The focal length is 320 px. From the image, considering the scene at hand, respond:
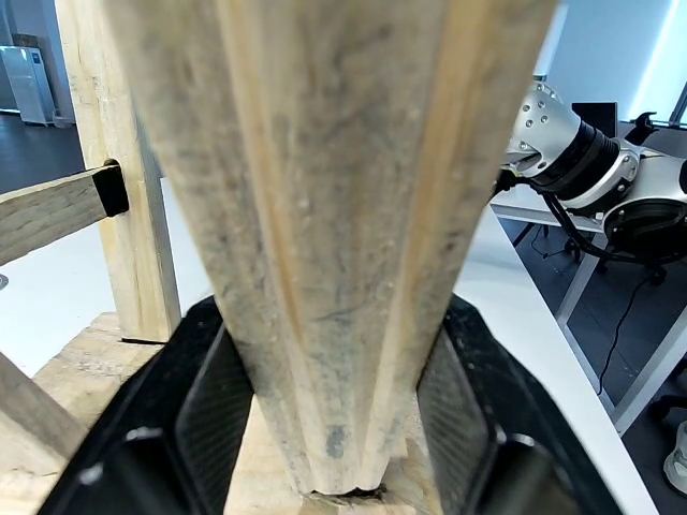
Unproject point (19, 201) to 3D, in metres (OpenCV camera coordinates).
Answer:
(-0.132, -0.030, 0.130)

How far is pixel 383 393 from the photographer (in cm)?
7.6

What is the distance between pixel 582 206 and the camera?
0.32 meters

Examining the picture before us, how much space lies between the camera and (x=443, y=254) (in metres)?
0.06

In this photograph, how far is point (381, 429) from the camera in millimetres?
89

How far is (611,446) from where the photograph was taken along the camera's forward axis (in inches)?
8.98

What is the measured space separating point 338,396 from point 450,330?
0.03 meters

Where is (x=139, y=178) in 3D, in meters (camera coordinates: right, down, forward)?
(-0.115, -0.054, 0.182)

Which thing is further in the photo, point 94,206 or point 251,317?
point 94,206

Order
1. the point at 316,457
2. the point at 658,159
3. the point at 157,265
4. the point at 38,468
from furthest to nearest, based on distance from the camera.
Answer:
the point at 658,159 → the point at 157,265 → the point at 38,468 → the point at 316,457

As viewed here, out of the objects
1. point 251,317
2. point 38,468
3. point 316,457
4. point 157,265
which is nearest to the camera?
point 251,317

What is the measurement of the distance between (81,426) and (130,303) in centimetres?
8.0

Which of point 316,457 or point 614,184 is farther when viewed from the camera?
point 614,184

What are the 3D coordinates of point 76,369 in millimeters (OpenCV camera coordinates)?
(-179, 63, 216)

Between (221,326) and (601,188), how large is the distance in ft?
1.20

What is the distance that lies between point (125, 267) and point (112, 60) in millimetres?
115

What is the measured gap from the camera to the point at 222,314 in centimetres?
6.3

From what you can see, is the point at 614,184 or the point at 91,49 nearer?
the point at 91,49

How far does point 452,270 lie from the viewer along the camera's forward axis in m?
0.06

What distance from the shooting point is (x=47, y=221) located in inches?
5.58

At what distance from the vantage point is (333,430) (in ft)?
0.29

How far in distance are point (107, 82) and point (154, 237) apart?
83 mm

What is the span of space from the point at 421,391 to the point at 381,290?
1.38 inches
